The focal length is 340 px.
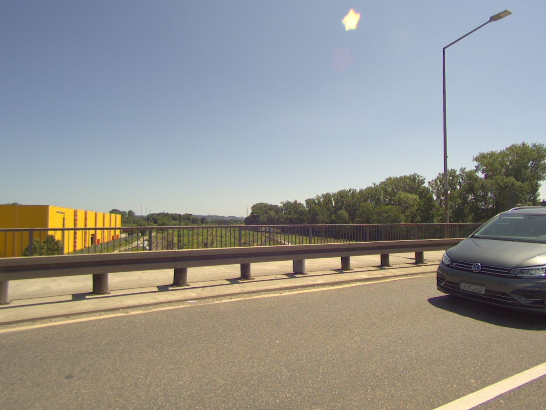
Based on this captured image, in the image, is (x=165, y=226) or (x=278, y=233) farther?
(x=278, y=233)

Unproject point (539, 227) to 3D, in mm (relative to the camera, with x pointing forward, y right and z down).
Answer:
(6708, 5282, 438)

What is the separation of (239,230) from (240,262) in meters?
3.45

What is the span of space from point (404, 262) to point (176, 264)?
6249mm

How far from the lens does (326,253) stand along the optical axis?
746cm

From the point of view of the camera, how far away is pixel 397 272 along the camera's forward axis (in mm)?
7901

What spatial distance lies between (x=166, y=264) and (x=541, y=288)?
18.9 ft

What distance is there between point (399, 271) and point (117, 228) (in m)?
6.80

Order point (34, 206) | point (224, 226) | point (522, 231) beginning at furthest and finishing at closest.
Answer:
point (34, 206), point (224, 226), point (522, 231)

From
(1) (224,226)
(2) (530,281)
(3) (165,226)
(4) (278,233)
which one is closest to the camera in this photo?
(2) (530,281)

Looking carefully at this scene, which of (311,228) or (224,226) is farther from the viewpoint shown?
(311,228)

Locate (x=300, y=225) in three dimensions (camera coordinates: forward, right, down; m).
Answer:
(10.79, 0.87, 0.63)

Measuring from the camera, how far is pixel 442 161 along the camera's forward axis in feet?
48.2

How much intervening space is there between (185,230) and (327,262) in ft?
12.7

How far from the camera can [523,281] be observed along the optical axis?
496cm

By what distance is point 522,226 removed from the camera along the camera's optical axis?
7.06 meters

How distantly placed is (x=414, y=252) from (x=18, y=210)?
3681 inches

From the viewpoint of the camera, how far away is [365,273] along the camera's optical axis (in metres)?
7.62

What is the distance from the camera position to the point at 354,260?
9.58 m

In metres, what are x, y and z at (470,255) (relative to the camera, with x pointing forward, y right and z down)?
(5.65, 3.30, 0.80)

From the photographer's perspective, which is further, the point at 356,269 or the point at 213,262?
the point at 356,269

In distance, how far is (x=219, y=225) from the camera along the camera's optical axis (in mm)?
9449

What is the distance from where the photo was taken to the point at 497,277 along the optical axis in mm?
5384
